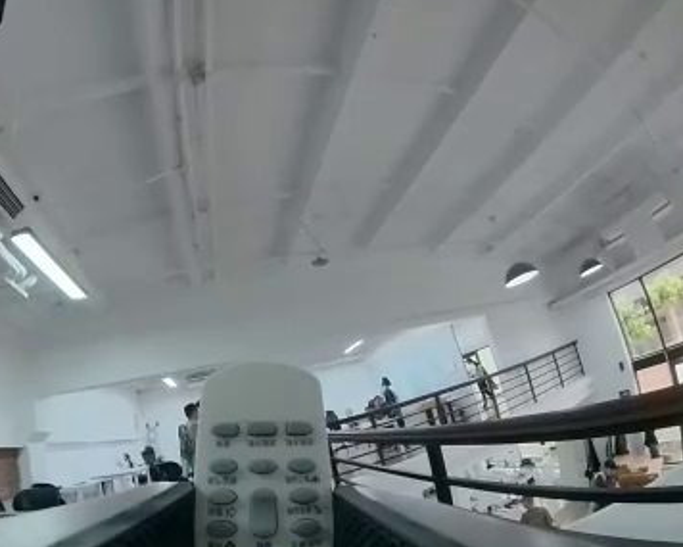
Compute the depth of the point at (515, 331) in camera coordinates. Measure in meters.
5.96 m.
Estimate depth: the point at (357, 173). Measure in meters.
3.81 m.
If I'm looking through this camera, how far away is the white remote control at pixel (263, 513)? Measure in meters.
0.07 m.
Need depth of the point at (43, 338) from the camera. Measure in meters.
2.81 m.
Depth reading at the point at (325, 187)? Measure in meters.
3.80 m.
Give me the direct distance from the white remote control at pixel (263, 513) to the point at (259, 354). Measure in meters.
4.14 m.
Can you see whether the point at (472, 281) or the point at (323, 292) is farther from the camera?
The point at (472, 281).
